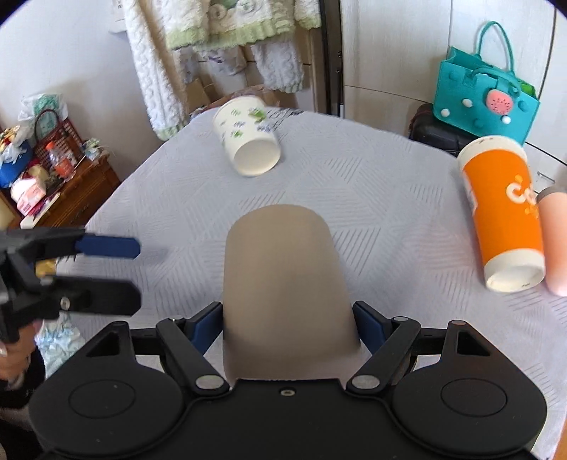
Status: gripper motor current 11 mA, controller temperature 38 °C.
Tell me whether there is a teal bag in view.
Yes, there is a teal bag near the upper right.
Which is nearer to us in this shot, the plain brown paper cup at pixel column 284, row 280 or the point at column 426, row 115?
The plain brown paper cup at pixel column 284, row 280
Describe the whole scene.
A black gripper is at the bottom of the view, with a plain brown cup-shaped object between its jaws above a light grey table. A white cup, an orange and white cup and part of a pinkish one are also on the table. Behind it are a teal bag, some hanging fabric and pale cabinet-like panels.
Where along the depth axis is the orange cup at pixel column 503, row 212, counting from the camera? Give it in m.
0.160 m
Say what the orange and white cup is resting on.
The orange and white cup is resting on the light grey table.
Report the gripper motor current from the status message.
11 mA
